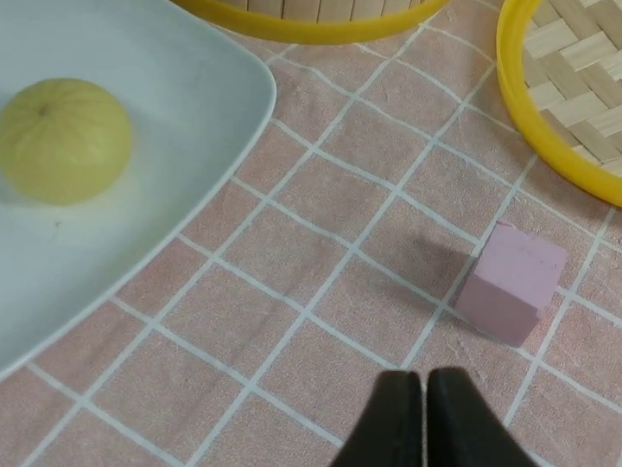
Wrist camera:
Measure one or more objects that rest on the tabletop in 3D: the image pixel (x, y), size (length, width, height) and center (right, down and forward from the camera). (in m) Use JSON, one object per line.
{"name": "pink cube", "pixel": [516, 276], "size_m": [0.035, 0.034, 0.034], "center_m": [0.085, 0.024, 0.335]}

